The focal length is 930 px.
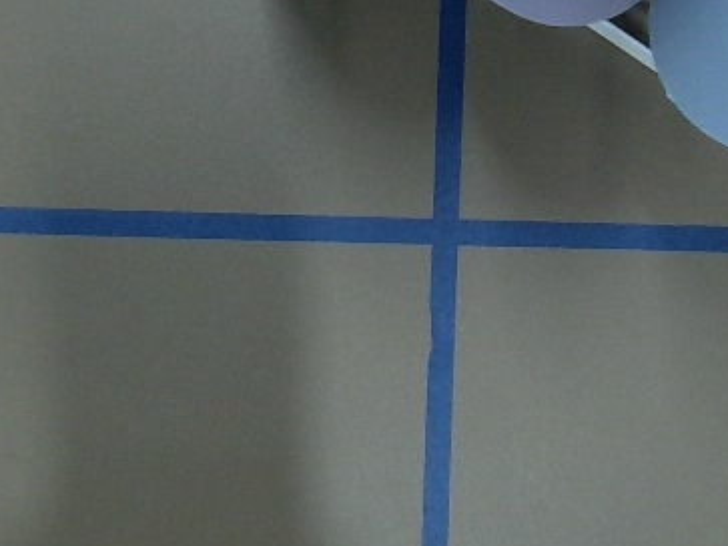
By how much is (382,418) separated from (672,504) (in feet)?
0.38

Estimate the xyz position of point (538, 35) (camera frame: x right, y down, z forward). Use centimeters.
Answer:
(6.6, -9.1, 34.7)

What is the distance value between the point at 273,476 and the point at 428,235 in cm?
10.9

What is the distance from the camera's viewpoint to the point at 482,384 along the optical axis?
35.3 cm

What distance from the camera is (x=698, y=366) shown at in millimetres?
347

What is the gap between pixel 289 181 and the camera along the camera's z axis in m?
0.36

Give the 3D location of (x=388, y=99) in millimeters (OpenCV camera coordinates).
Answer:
(9, -66, 352)

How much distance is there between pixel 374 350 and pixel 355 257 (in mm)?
36

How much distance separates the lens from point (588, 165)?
0.35m

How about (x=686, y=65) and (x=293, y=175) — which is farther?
(x=293, y=175)

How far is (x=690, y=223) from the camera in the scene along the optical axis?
34.6cm

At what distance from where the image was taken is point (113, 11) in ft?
1.18

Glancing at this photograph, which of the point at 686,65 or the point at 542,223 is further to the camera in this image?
the point at 542,223

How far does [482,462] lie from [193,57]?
190mm

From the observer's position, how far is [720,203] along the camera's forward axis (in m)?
0.34

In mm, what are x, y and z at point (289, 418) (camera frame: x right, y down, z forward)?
(-28, 55, 358)

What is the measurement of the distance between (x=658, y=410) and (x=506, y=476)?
0.209ft

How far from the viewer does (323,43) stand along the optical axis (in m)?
0.35

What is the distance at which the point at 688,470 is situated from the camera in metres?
0.35

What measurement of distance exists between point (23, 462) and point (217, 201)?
124mm
